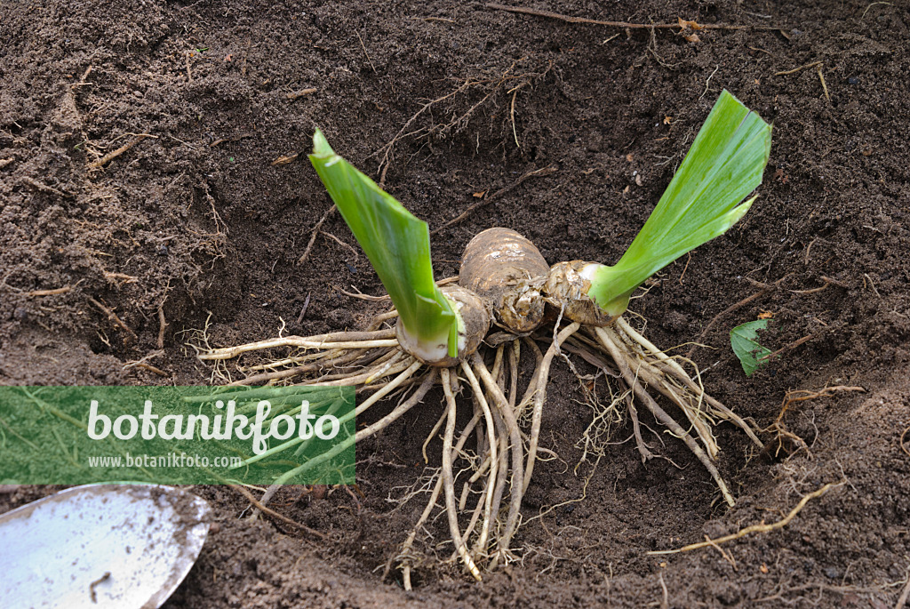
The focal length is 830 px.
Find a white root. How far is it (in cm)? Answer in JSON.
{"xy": [450, 479], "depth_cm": 38.7}
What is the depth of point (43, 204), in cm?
39.9
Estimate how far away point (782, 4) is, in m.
0.507
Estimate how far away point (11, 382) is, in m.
0.344
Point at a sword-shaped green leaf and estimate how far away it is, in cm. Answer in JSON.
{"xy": [389, 245], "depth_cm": 32.8}
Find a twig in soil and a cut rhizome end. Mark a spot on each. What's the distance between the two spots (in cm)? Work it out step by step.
Twig in soil: pixel (757, 527), depth: about 33.7 cm
Cut rhizome end: pixel (506, 277), depth: about 42.7 cm
Gap in the image plane: about 14.1 cm
Depth gap = 42.7 - 33.7 = 9.0 cm
Distance = sqrt(gap in the image plane^2 + depth gap^2) = sqrt(14.1^2 + 9.0^2) = 16.7 cm
